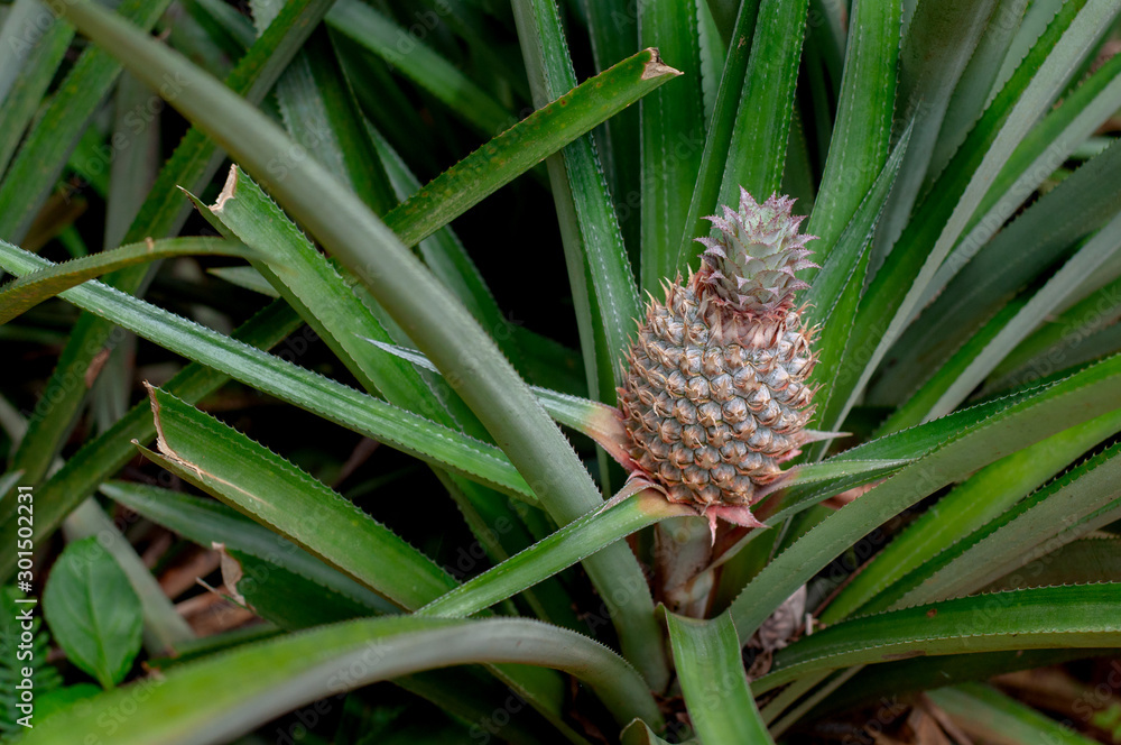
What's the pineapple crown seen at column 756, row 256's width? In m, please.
0.067 meters
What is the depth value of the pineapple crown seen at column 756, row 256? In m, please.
0.538 meters
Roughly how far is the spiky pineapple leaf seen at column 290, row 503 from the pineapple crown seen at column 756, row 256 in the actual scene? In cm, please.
29.5 centimeters
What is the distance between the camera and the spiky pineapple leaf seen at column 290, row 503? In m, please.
0.551 meters
